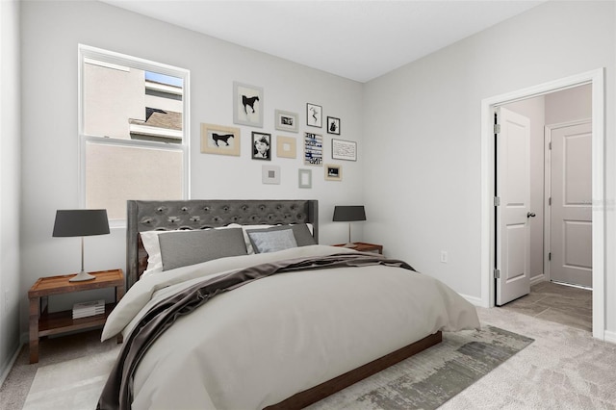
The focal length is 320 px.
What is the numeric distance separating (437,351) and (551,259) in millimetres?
3394

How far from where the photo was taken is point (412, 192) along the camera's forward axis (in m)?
4.16

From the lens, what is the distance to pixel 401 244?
14.1 feet

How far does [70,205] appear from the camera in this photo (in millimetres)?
2766

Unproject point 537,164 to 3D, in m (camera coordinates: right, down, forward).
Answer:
(3.20, -0.57, 4.48)

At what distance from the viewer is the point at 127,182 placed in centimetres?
306

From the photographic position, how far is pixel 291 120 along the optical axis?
4.09 metres

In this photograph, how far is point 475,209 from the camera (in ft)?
11.4

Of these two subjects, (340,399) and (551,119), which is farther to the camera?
(551,119)

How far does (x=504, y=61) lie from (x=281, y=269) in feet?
10.1

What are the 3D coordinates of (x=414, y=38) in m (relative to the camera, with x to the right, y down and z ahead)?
(1.17, -1.84, 3.54)

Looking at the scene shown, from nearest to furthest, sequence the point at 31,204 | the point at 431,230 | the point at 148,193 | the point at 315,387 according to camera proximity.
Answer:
1. the point at 315,387
2. the point at 31,204
3. the point at 148,193
4. the point at 431,230

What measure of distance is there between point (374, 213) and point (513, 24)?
2.65m

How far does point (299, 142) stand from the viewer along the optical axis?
418 cm

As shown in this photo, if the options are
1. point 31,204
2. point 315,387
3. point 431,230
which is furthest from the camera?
point 431,230

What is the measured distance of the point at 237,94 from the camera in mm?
3678

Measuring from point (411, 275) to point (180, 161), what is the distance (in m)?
2.53

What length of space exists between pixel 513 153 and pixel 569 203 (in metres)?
1.58

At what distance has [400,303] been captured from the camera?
206 cm

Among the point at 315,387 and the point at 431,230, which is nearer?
the point at 315,387

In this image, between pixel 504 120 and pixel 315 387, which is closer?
pixel 315 387

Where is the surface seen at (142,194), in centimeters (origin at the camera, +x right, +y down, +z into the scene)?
(-161, -10, 313)

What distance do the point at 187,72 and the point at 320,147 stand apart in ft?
6.08
